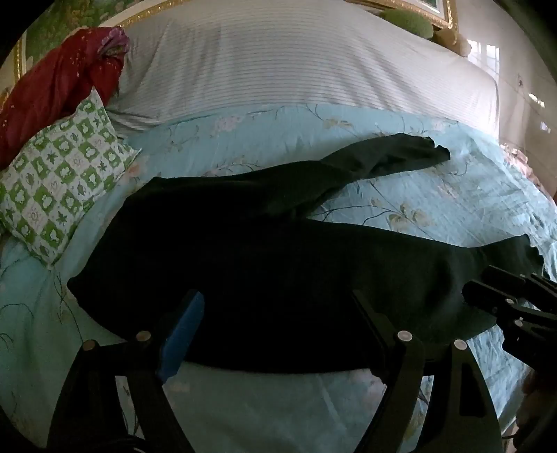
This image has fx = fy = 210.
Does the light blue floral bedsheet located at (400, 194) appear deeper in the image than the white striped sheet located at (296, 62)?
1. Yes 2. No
2. No
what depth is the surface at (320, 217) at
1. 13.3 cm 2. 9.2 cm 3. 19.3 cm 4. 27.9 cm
4. 27.9 cm
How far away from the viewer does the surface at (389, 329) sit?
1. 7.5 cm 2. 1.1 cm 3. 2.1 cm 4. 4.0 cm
1. 7.5 cm
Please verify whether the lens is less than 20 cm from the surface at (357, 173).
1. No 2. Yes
1. No
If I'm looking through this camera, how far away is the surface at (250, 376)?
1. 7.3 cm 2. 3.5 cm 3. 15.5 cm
3. 15.5 cm
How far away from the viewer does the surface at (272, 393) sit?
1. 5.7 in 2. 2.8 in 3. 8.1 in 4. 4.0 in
1. 5.7 in
